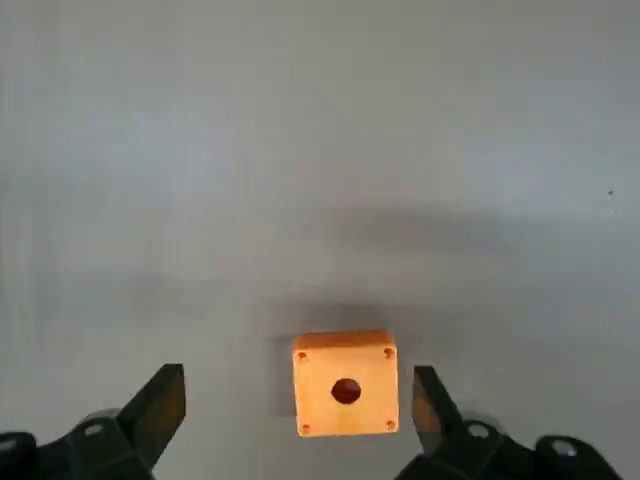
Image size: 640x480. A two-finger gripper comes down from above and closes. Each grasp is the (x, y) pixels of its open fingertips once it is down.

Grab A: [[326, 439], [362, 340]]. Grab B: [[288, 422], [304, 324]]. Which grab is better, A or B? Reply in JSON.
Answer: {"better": "B", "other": "finger_hits_object"}

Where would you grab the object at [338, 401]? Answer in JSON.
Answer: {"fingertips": [[287, 369], [398, 352]]}

